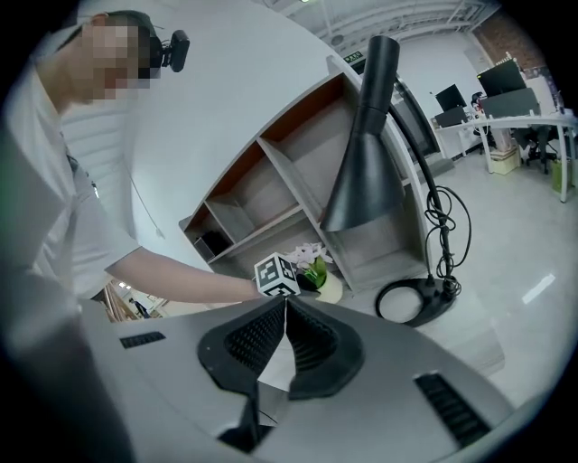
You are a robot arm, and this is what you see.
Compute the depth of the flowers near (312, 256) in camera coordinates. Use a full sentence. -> From where the picture was taken, the flowers near (312, 256) is about 39.8 cm away.
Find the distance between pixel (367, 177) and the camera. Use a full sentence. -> From where the picture was taken, pixel (367, 177) is about 15.5 cm away.
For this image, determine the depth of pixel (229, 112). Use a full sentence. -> Along the camera's viewing axis, pixel (229, 112) is 41.0 cm out.
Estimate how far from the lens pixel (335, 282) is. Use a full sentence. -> The z-distance from the camera to pixel (335, 282) is 39.7 cm.
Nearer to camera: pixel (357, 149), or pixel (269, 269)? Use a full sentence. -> Of pixel (269, 269) and pixel (357, 149), the one nearer the lens is pixel (357, 149).
